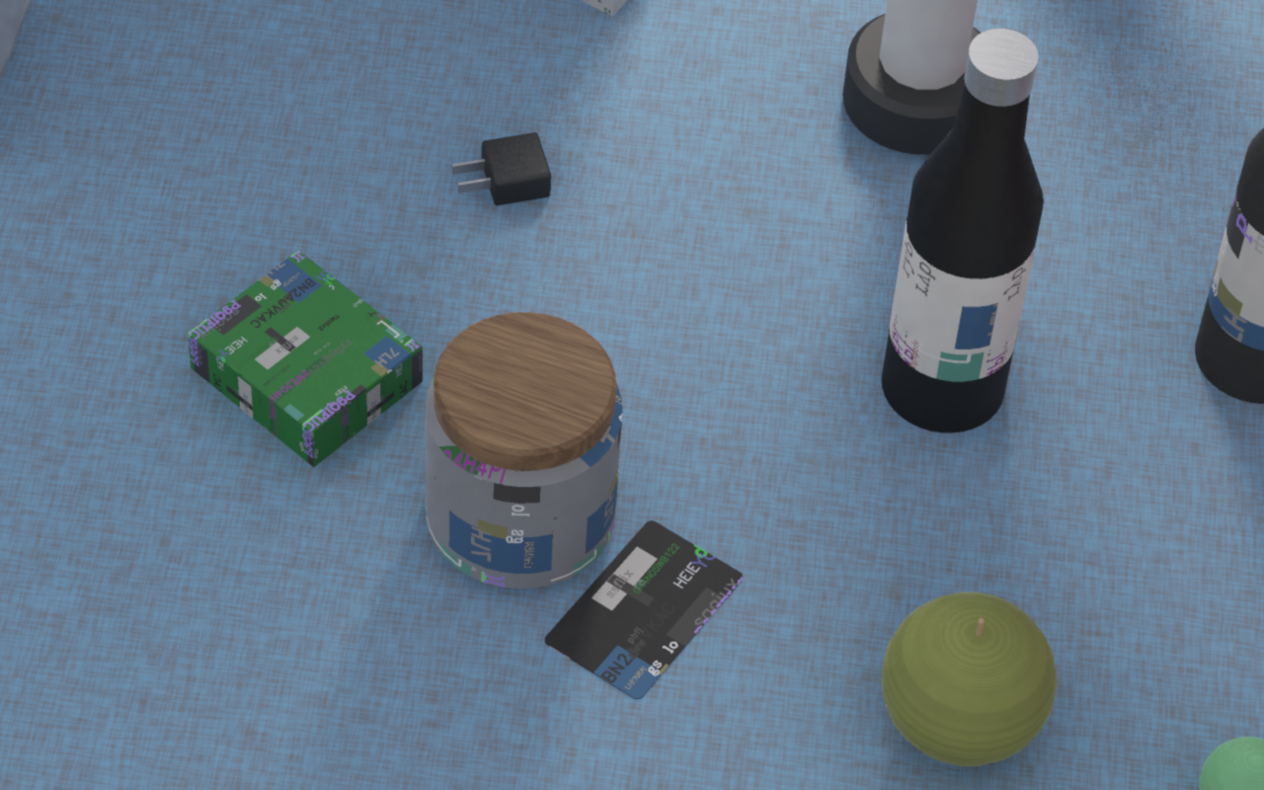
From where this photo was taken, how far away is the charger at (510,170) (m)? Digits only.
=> 1.8
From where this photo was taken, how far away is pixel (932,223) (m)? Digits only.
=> 1.6
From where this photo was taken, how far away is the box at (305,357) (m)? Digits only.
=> 1.7
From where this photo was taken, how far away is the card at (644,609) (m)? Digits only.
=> 1.6
